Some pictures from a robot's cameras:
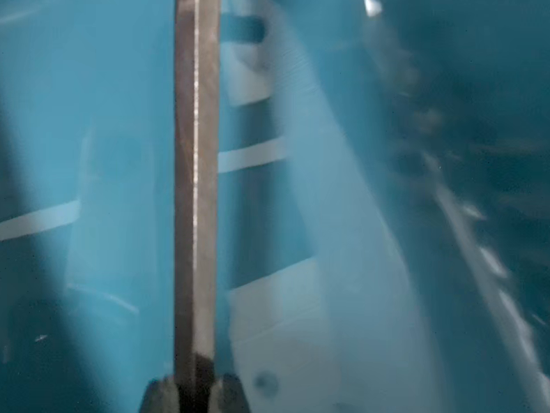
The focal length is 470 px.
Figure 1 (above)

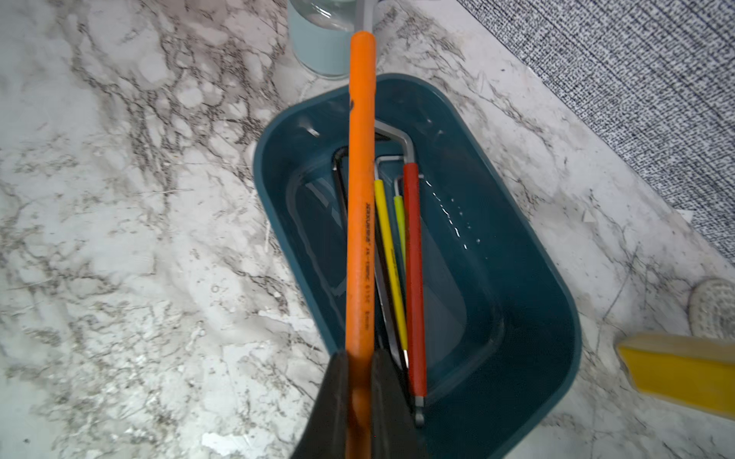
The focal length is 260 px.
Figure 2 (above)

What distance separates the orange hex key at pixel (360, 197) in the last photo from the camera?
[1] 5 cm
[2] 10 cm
2
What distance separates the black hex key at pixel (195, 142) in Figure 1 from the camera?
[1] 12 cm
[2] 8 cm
2
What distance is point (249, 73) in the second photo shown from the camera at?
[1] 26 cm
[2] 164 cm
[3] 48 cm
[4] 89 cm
1
